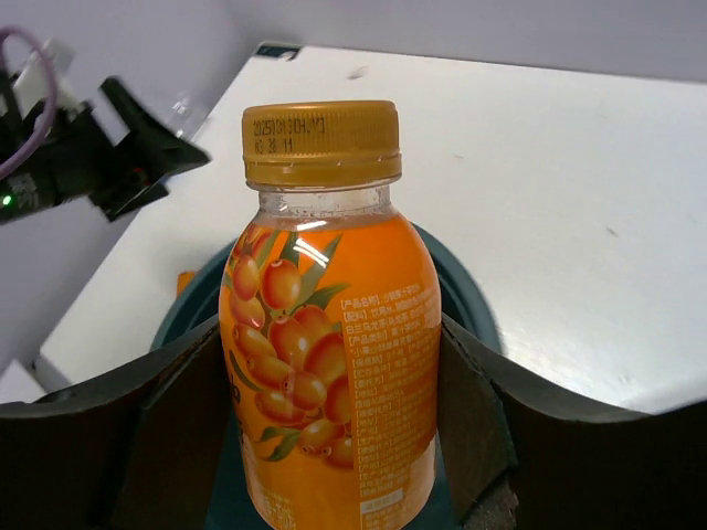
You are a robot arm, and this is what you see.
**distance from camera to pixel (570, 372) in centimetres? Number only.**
41.8

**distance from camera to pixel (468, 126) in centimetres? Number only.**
58.8

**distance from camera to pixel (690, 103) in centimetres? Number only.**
48.9

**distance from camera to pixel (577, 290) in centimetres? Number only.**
44.8

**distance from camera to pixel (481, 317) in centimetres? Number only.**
22.2

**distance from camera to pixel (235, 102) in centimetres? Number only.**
80.6

